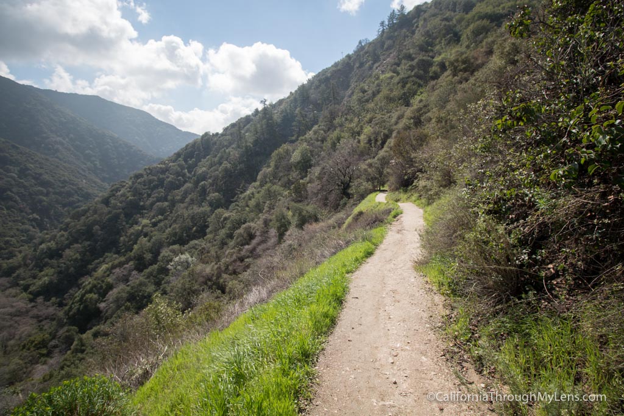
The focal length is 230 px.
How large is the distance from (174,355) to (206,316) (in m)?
5.84

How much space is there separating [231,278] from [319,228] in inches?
604

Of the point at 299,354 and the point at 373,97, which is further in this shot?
the point at 373,97

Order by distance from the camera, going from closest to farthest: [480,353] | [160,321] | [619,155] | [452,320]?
[619,155], [480,353], [452,320], [160,321]

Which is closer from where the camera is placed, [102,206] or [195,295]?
[195,295]

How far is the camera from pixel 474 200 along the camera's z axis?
15.7ft

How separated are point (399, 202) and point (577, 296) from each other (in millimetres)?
15633

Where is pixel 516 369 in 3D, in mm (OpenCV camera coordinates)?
(2335, 1844, 2648)

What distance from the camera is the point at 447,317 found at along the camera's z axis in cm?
420

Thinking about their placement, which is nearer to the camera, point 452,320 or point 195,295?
point 452,320

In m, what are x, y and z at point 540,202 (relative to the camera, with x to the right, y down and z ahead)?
(3.06, -0.07, 3.11)

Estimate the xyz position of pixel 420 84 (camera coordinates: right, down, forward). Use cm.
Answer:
(2475, -2830, 5306)

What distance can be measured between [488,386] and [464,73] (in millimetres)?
39221

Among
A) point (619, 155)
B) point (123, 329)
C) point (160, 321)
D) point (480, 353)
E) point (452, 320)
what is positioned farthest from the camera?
point (123, 329)

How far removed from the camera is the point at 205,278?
33844 millimetres

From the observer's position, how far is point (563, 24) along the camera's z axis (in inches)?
144

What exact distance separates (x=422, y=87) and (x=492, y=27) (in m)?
16.6

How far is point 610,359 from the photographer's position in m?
2.16

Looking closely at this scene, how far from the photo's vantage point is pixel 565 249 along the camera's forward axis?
2.97m

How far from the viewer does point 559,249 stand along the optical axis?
3.30 meters

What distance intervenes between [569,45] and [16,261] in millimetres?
104356

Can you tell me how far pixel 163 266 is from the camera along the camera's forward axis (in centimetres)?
4978

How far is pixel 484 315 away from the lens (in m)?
3.65
